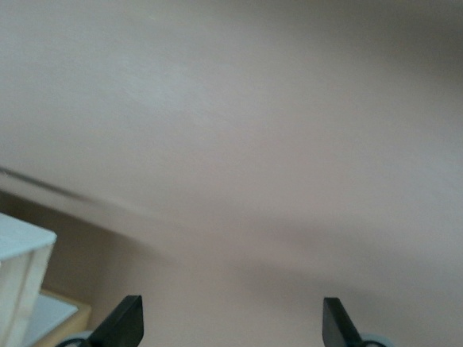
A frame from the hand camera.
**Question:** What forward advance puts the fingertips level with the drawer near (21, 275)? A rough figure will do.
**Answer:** 13 cm

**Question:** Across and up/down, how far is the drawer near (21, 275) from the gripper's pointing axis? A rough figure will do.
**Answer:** left 22 cm, then down 4 cm

